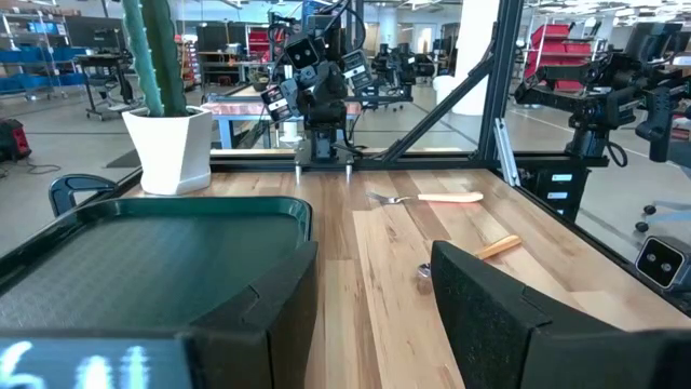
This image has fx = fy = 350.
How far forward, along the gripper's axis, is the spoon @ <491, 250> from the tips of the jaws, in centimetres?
Close to 30.6 cm.

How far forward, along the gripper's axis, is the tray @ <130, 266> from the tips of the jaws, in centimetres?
Close to 26.9 cm.

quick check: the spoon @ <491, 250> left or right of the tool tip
Right.

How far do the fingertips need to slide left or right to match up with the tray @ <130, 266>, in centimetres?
27.5 cm to the left to line up with the tray @ <130, 266>.

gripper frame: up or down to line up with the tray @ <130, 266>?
For pointing at the tray @ <130, 266>, the required vertical shift in the end effector's frame is down.

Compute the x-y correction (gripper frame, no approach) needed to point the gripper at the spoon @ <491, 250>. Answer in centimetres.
To center the spoon @ <491, 250> on the tool axis, the gripper moves 17.5 cm to the right and 16.3 cm down.

